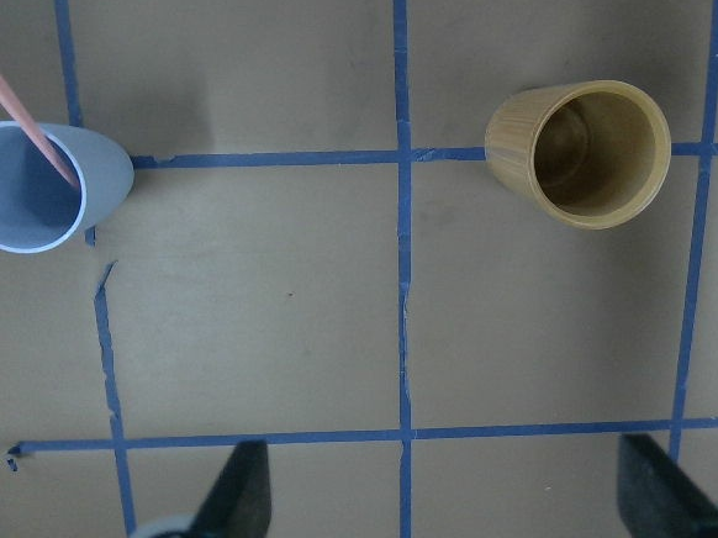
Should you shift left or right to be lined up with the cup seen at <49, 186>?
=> Looks like left.
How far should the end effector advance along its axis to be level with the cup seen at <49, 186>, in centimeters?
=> 26.1 centimeters.
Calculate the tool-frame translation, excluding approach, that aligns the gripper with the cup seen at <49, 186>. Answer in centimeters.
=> Go 26.3 centimeters to the left and 6.9 centimeters up.
